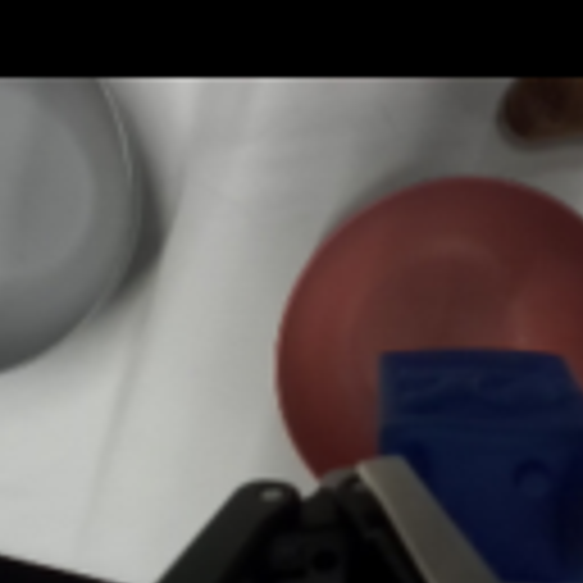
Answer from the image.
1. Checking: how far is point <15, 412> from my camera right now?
~32.6 cm
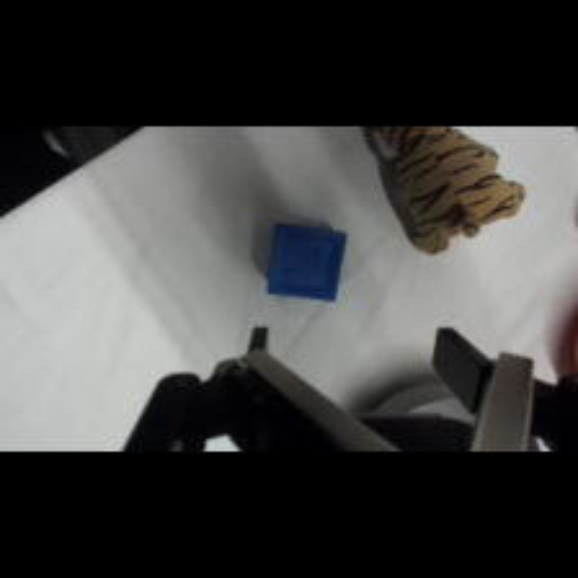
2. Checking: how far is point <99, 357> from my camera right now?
~30.0 cm
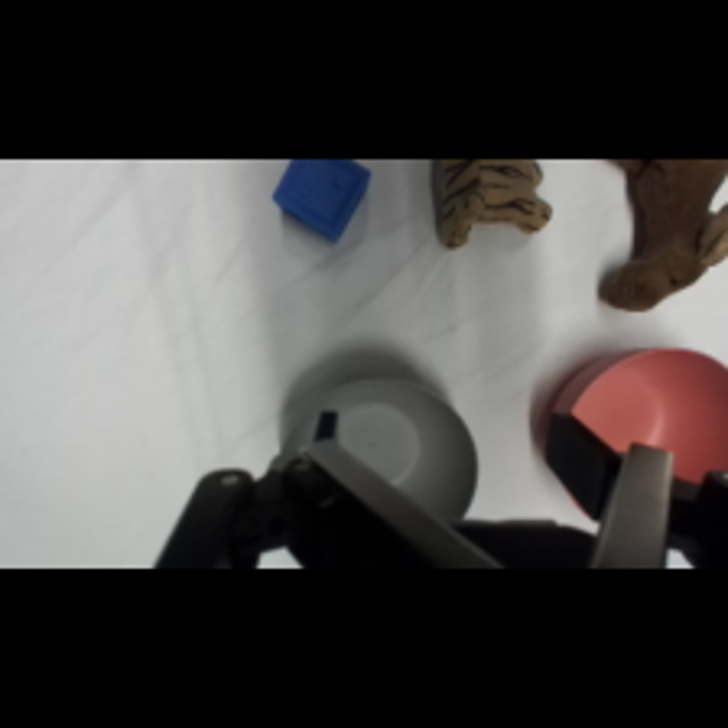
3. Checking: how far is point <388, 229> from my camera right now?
~35.6 cm
